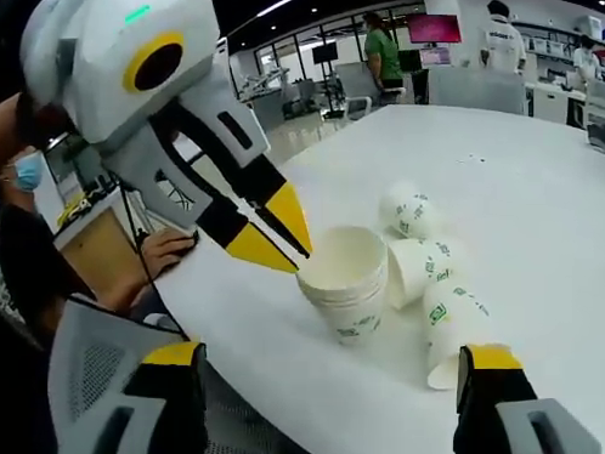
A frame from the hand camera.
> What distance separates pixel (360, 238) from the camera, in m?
0.200 m or so.
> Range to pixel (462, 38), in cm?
It's roughly 167.7 cm from the lens.
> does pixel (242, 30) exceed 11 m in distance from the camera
No.
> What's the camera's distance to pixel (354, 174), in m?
Roughly 0.542 m.
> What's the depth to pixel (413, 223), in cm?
Around 28.7 cm.
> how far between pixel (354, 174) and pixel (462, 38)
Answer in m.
Estimated: 2.597 m.
